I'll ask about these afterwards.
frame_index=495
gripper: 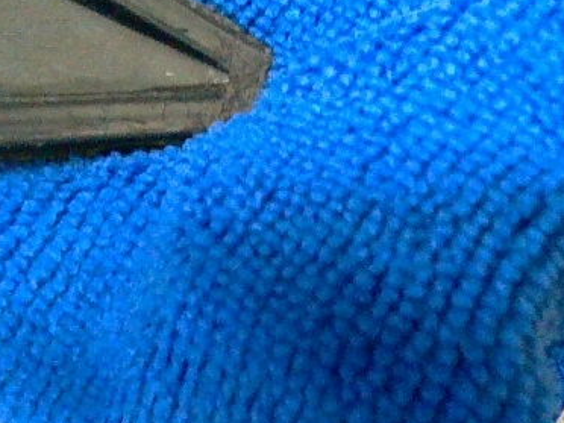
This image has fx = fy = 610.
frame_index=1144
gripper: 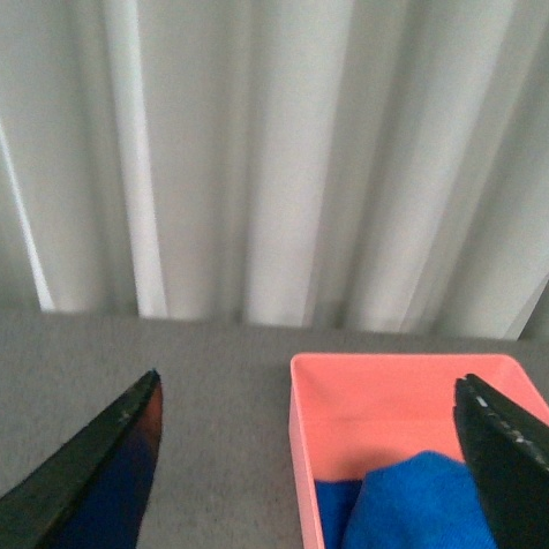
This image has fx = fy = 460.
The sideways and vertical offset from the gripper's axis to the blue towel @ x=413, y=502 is 0.11 metres to the right and 0.27 metres down.
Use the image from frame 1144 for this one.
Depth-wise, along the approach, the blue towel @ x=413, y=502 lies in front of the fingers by 0.16 metres.
